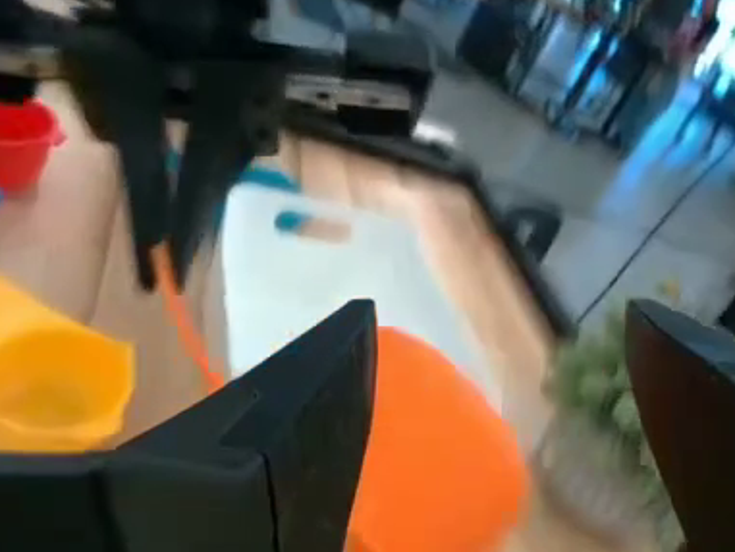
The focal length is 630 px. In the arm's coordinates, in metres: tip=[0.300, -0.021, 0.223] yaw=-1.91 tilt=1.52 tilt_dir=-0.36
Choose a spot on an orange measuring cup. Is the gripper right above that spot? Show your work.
Orange measuring cup: at (45, 367)
Spot straight below the gripper: below the picture
Gap right in the picture ≈ -0.131 m
Gap up in the picture ≈ 0.162 m
Picture right, in the arm's axes = (cos(yaw), sin(yaw)) = (cos(-1.91), sin(-1.91)) = (-0.333, -0.943)
Picture up, in the arm's axes = (-sin(yaw), cos(yaw)) = (0.943, -0.333)
Move = gap right · picture right + gap up · picture up = -0.131 · (-0.333, -0.943) + 0.162 · (0.943, -0.333) = (0.196, 0.070) m
New position = tip + move = (0.300, -0.021) + (0.196, 0.070) = (0.496, 0.049) m
Distance to move = √(0.196² + 0.070²) = 0.208 m
Lined up (within 0.02 m)? 0.208 ≥ 0.02, so no
